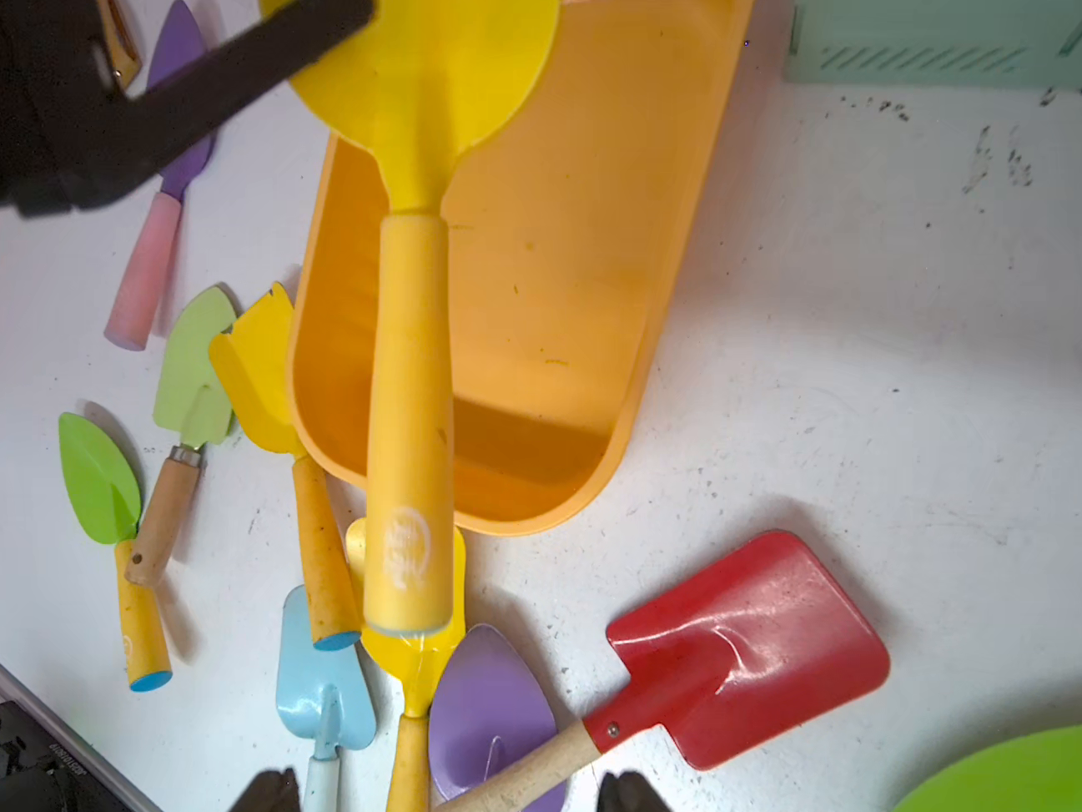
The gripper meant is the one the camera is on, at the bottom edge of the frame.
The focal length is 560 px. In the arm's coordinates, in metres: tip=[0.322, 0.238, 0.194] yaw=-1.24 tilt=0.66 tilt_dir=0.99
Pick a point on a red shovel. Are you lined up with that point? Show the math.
Red shovel: at (756, 645)
Where the gripper would land if lowered vertically: (631, 623)
Offset right in the image ≈ 0.049 m
Offset up in the image ≈ -0.004 m
Image right, in the arm's axes = (cos(yaw), sin(yaw)) = (cos(-1.24), sin(-1.24)) = (0.325, -0.946)
Image up, in the arm's axes = (-sin(yaw), cos(yaw)) = (0.946, 0.325)
Move = offset right × image right + offset up × image up = 0.049 × (0.325, -0.946) + (-0.004) × (0.946, 0.325) = (0.012, -0.048) m
Goal = tip + move = (0.322, 0.238) + (0.012, -0.048) = (0.334, 0.190) m
Length of the move = √(0.012² + (-0.048)²) = 0.049 m
Lined up (within 0.02 m)? 0.049 ≥ 0.02, so no
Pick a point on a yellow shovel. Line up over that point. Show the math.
Yellow shovel: at (422, 85)
Where the gripper would land if lowered vertically: (631, 623)
Offset right in the image ≈ -0.027 m
Offset up in the image ≈ 0.145 m
Image right, in the arm's axes = (cos(yaw), sin(yaw)) = (cos(-1.24), sin(-1.24)) = (0.325, -0.946)
Image up, in the arm's axes = (-sin(yaw), cos(yaw)) = (0.946, 0.325)
Move = offset right × image right + offset up × image up = -0.027 × (0.325, -0.946) + 0.145 × (0.946, 0.325) = (0.128, 0.073) m
Goal = tip + move = (0.322, 0.238) + (0.128, 0.073) = (0.450, 0.311) m
Length of the move = √(0.128² + 0.073²) = 0.147 m
Lined up already (within 0.02 m)? 0.147 ≥ 0.02, so no
